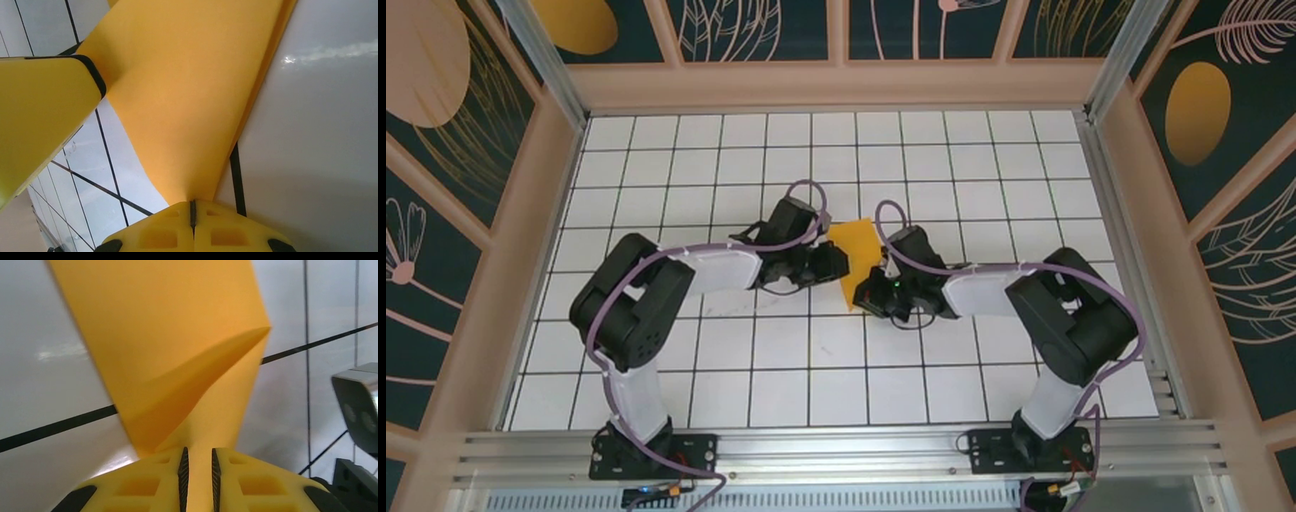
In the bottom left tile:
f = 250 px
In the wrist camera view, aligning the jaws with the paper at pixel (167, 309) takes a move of 1 cm to the left and 5 cm up.
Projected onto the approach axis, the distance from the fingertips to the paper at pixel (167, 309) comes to 4 cm.
